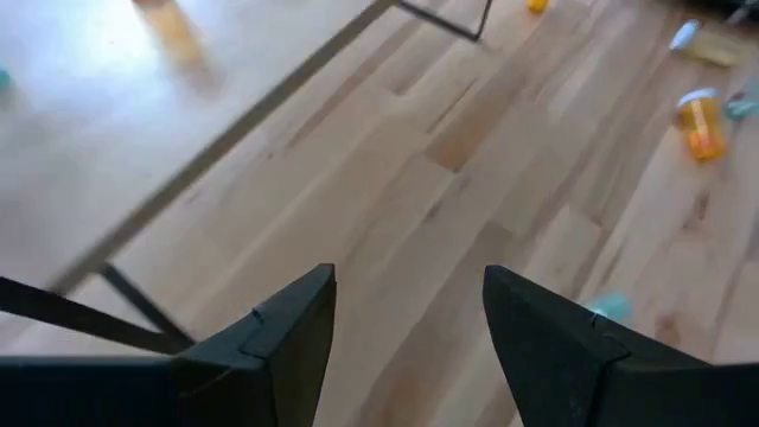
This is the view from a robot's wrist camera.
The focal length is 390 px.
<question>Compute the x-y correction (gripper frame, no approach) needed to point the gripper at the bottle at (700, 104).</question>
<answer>right: 279mm, up: 33mm</answer>
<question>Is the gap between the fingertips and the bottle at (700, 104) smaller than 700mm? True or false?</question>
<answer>true</answer>
